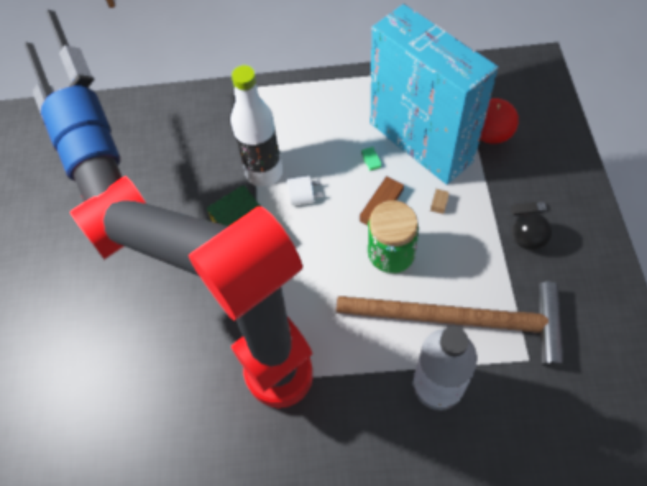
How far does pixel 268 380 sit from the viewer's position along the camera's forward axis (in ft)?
2.627

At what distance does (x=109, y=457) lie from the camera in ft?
2.888

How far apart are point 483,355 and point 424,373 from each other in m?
0.150

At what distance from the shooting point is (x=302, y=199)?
1019 millimetres

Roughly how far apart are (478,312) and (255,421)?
12.86 inches

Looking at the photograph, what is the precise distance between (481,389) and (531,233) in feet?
0.728

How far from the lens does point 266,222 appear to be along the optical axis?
0.569 meters

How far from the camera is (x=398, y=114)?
1.010 meters

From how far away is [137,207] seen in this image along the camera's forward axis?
710mm

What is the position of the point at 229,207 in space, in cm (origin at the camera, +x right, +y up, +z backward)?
(-14.0, 5.3, -99.7)

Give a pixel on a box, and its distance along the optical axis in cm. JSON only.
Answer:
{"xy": [429, 92], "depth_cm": 90.8}

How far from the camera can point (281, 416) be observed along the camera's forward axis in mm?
896

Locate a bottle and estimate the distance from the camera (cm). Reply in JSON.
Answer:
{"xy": [255, 130], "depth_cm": 92.9}

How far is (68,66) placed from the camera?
80.1 centimetres

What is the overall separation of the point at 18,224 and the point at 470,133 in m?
0.703

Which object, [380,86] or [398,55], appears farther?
[380,86]

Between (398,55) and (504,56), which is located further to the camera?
(504,56)

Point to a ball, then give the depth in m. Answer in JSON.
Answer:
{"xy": [531, 230], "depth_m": 0.946}

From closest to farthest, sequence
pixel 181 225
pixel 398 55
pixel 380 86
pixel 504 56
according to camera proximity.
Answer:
pixel 181 225 < pixel 398 55 < pixel 380 86 < pixel 504 56

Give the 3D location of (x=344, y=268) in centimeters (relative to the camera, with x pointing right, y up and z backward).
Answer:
(2.9, -3.6, -98.7)

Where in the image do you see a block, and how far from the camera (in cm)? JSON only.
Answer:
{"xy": [380, 194], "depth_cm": 101.8}
